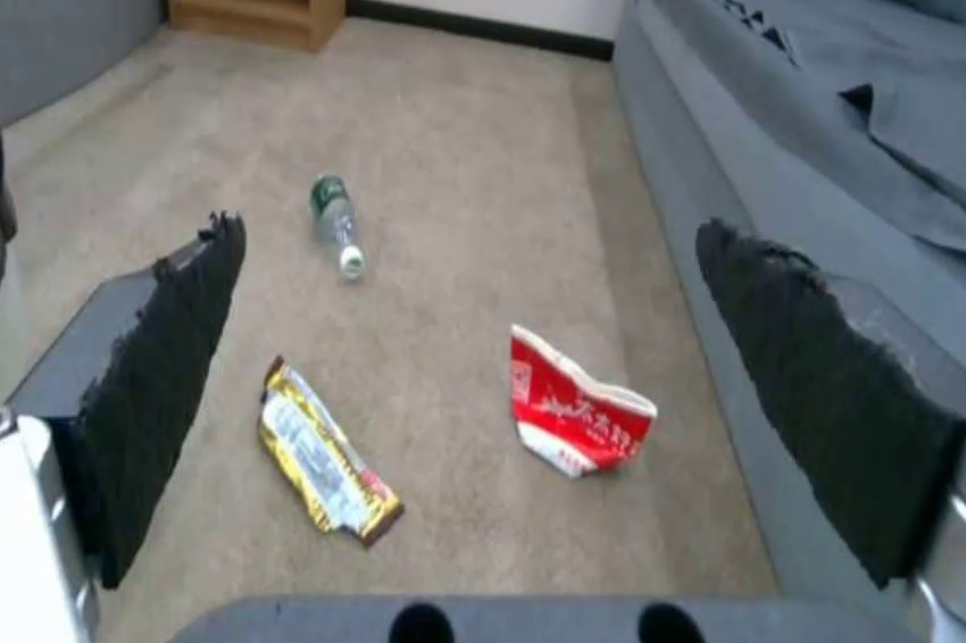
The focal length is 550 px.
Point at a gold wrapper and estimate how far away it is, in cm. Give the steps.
Pixel: (329, 450)
Opposite edges: (262, 393), (377, 537)
Size in pixels = √((377 − 262)² + (537 − 393)²) = 184 px
Actual size ≈ 17.9 cm
Distance from the camera = focal length × actual size / size in pixels = 550 × 17.9 / 184 = 53.5 cm
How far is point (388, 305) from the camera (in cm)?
77.1
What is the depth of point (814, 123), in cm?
55.1
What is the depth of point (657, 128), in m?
1.050
